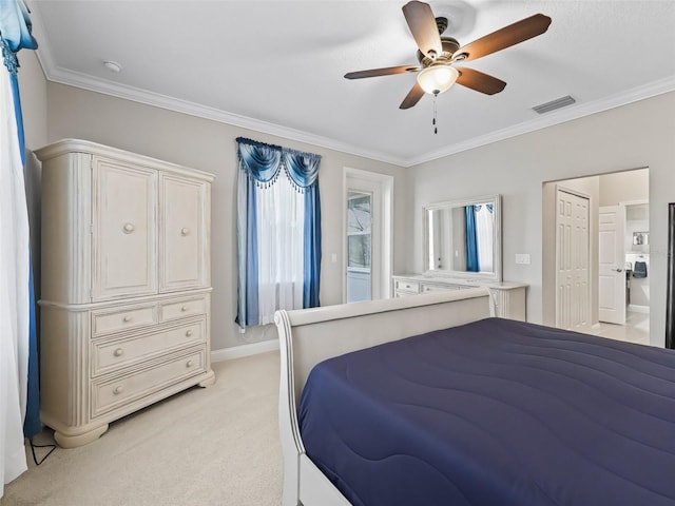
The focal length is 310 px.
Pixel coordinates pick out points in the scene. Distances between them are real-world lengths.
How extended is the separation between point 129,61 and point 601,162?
425cm

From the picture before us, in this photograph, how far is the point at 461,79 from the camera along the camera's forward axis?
207cm

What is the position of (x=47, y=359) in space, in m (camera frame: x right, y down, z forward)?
(-1.91, 0.71, 2.06)

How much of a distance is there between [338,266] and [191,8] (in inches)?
120

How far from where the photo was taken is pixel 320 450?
1.30m

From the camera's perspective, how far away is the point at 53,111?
2.53 metres

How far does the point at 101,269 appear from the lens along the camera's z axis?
2.07 meters

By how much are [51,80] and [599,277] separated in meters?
7.18

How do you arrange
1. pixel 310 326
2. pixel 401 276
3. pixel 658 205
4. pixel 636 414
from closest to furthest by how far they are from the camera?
pixel 636 414 < pixel 310 326 < pixel 658 205 < pixel 401 276

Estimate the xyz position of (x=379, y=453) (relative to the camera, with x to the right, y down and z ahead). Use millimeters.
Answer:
(141, 678, 1053)

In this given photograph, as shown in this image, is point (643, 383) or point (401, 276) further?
point (401, 276)

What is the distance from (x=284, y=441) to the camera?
146cm

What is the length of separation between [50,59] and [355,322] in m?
2.97

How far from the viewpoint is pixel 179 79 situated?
8.64 ft

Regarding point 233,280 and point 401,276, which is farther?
point 401,276

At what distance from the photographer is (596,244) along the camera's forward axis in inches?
182

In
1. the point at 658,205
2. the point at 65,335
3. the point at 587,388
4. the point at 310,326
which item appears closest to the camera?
the point at 587,388

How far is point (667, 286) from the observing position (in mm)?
2637

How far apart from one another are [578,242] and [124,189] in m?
5.10

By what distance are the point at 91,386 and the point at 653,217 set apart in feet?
14.9

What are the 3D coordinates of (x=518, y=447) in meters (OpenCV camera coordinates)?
(0.49, 0.52, 0.84)

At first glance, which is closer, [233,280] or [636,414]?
[636,414]

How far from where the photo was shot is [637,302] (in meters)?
5.83
